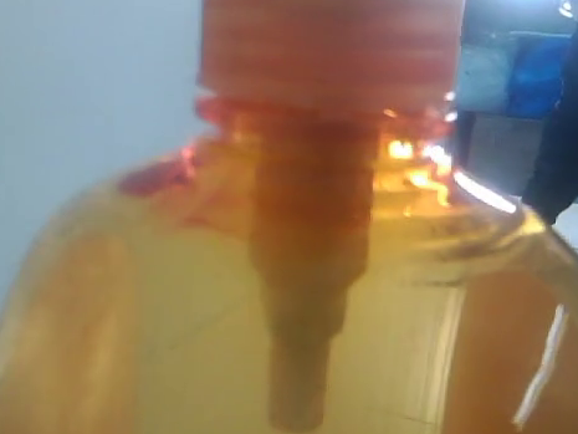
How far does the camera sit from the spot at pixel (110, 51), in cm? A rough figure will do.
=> It's 52cm away.
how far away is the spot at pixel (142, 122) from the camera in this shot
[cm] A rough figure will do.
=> It's about 58cm away.
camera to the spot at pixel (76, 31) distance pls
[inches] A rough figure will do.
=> Somewhere near 19in.
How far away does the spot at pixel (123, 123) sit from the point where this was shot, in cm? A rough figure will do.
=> It's roughly 56cm from the lens.
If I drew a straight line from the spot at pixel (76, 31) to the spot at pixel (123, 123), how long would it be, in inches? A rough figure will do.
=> Close to 4in.
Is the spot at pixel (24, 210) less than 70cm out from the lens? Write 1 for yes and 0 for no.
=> 1
